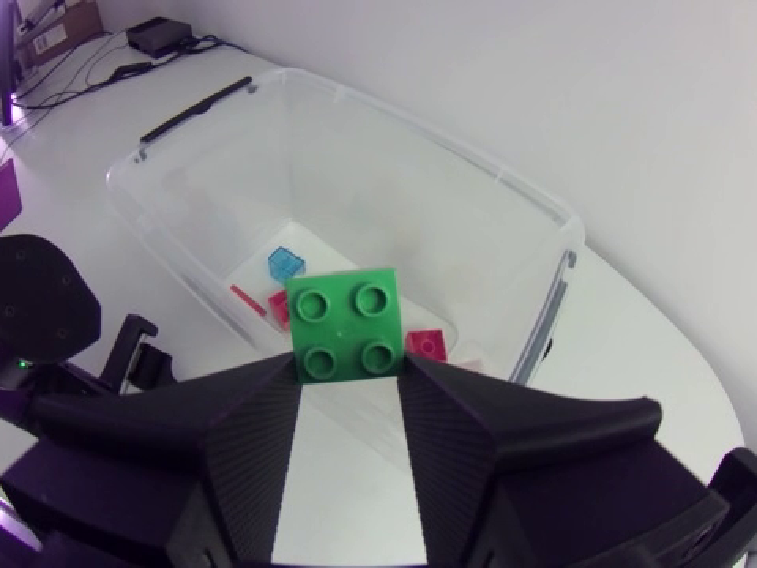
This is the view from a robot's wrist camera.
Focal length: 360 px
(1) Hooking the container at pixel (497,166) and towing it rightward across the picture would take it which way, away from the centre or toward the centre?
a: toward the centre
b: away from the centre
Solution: b: away from the centre
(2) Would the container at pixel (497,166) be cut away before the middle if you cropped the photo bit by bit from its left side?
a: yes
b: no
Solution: b: no
